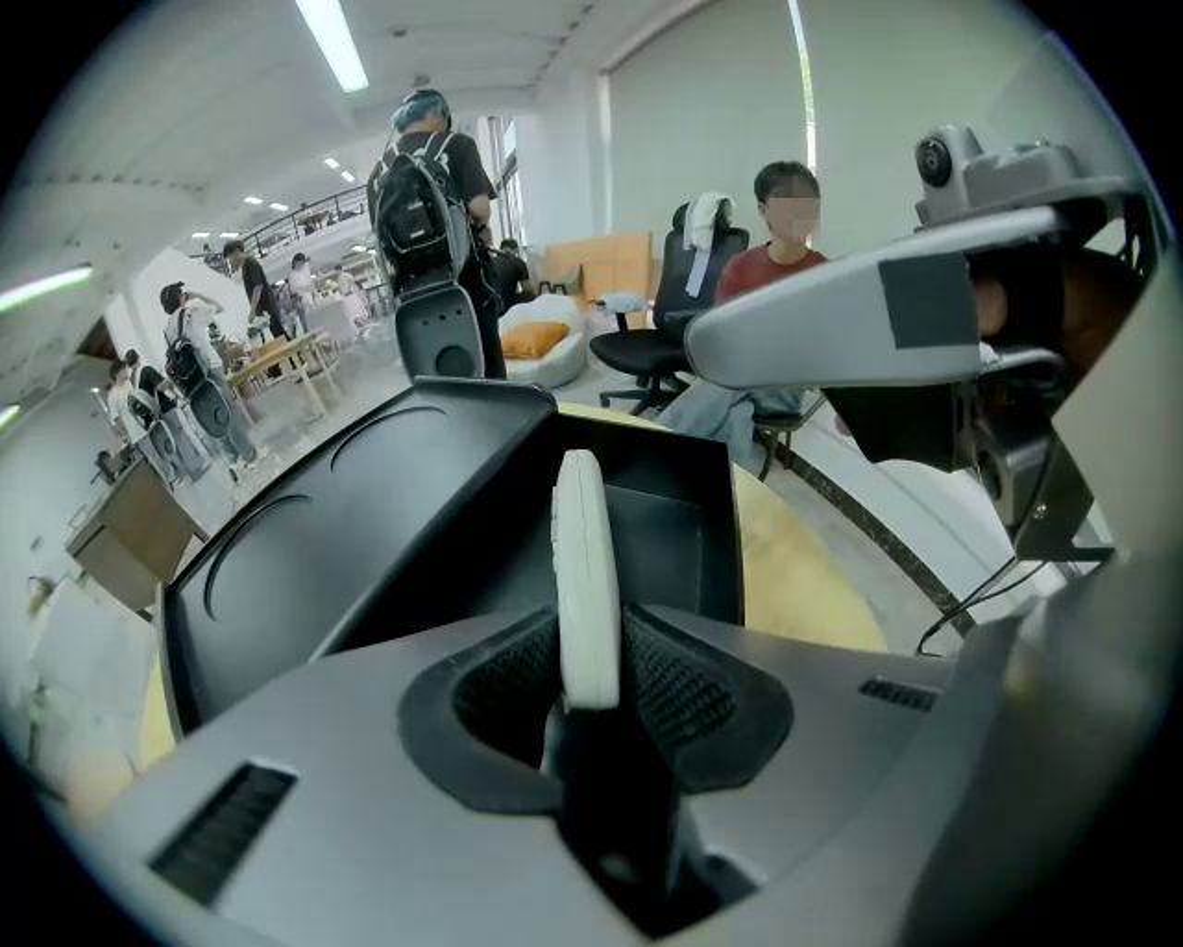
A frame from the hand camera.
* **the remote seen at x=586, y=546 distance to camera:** 96mm
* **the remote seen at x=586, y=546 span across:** 20mm
